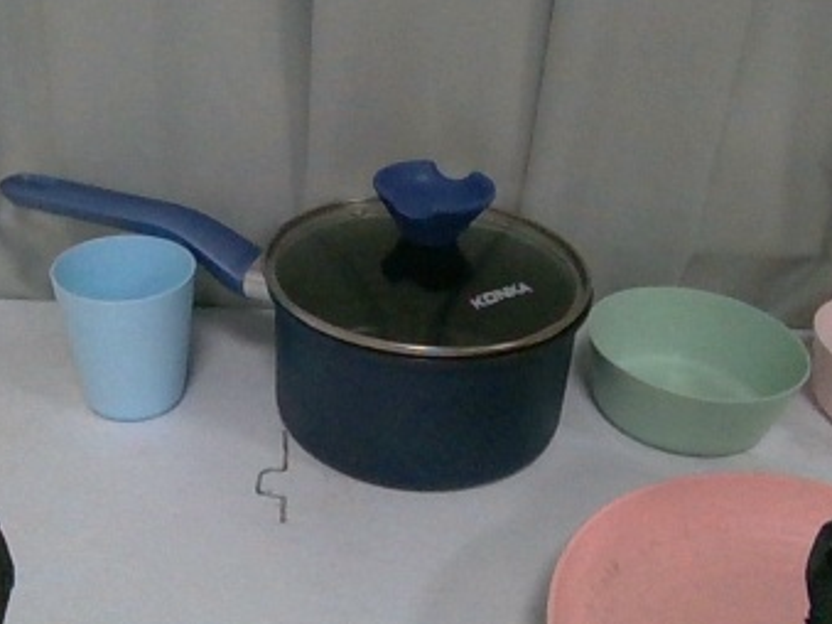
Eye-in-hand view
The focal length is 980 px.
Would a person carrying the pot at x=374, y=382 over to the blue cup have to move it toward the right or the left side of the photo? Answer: Left.
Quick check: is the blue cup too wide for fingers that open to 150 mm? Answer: No.
